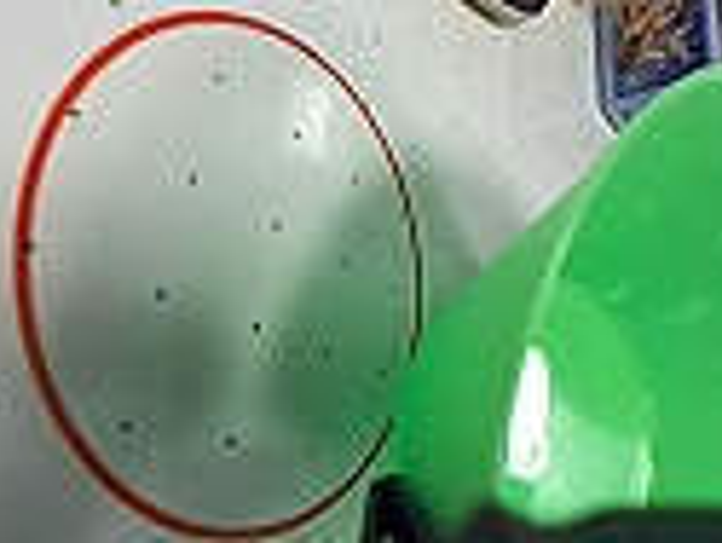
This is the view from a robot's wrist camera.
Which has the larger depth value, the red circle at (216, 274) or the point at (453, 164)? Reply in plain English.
The point at (453, 164) is deeper.
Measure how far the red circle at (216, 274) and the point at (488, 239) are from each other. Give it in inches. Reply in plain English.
Somewhere around 5.1 inches.
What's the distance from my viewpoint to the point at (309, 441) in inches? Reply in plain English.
Depth: 5.2 inches.
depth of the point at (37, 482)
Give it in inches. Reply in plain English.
I'd say 3.3 inches.
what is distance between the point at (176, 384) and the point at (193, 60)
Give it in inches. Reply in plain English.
Somewhere around 2.8 inches.
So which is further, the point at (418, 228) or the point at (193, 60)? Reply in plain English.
Probably the point at (418, 228).
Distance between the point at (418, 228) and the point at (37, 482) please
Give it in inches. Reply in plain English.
Roughly 5.2 inches in a straight line.
